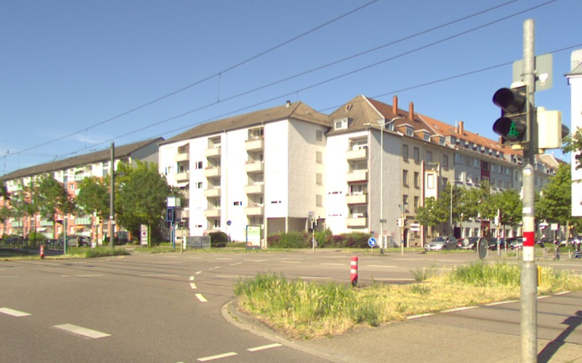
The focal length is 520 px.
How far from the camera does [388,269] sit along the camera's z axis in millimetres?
21877

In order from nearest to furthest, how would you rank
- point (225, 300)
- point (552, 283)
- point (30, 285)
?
point (225, 300) < point (552, 283) < point (30, 285)

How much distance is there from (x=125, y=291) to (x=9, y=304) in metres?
2.86

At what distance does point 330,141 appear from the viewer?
6509cm

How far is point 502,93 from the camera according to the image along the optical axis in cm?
485

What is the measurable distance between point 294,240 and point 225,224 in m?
8.15

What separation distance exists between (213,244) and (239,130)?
47.2ft

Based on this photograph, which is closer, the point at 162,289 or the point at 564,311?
the point at 564,311

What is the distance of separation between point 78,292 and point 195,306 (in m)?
5.04

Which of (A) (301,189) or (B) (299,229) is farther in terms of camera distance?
(B) (299,229)

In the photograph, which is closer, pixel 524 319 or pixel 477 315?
pixel 524 319

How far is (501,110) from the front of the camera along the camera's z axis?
16.1 ft

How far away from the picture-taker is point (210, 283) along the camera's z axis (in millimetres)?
15767

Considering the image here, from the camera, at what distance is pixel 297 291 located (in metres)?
9.46

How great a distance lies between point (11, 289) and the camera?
14.7 meters

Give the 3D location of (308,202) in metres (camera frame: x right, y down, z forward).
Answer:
(2.13, 2.47, 62.47)

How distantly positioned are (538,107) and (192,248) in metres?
50.4

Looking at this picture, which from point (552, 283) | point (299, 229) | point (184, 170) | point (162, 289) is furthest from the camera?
point (184, 170)

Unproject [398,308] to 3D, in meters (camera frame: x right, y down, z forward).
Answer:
(1.83, 2.08, 8.52)

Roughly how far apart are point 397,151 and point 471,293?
2152 inches

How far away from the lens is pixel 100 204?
6596 centimetres

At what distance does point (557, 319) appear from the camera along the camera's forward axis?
7921 mm

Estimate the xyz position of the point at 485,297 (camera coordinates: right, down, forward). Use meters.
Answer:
(4.11, 2.38, 10.51)
